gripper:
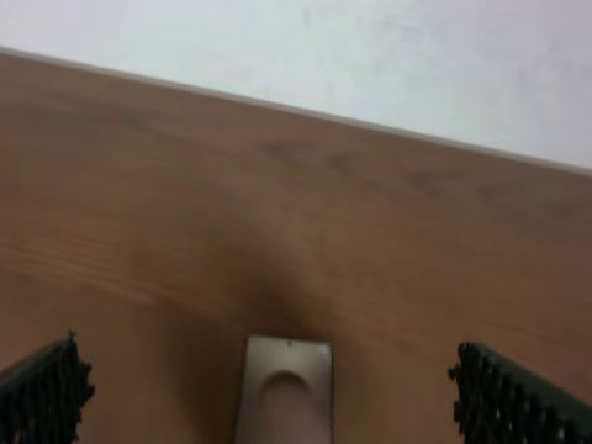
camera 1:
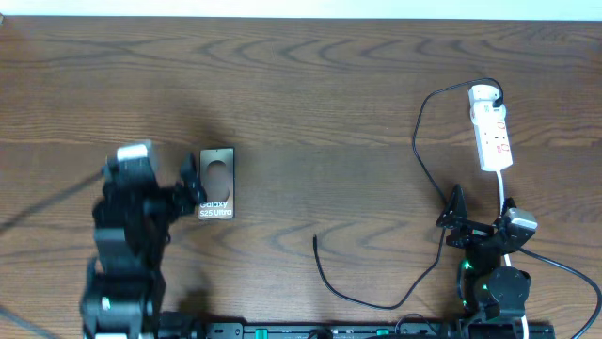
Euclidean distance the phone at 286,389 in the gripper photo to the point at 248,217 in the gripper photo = 18.7 cm
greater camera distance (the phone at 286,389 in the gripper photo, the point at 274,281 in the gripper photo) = the point at 274,281 in the gripper photo
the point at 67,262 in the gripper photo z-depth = 36.7 cm
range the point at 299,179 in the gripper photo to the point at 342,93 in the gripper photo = 15.9 cm
